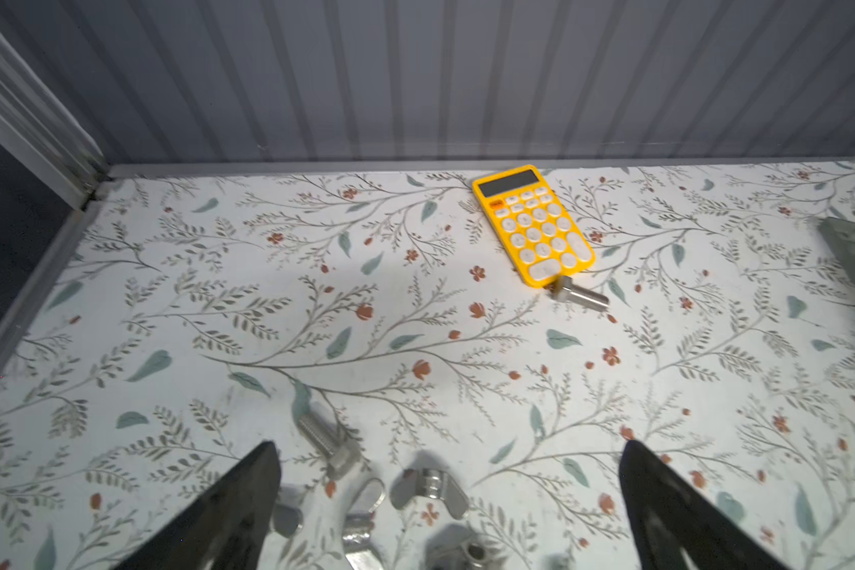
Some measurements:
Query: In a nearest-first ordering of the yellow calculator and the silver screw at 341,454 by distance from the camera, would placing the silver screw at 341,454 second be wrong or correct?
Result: wrong
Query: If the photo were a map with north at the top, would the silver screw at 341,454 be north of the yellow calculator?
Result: no
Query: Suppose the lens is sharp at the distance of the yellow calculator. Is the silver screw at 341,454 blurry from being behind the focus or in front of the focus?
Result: in front of the focus
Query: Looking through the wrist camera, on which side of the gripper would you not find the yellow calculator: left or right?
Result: left
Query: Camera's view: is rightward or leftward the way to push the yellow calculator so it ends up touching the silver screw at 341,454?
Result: leftward
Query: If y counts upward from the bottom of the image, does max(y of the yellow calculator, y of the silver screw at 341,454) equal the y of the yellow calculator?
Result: yes
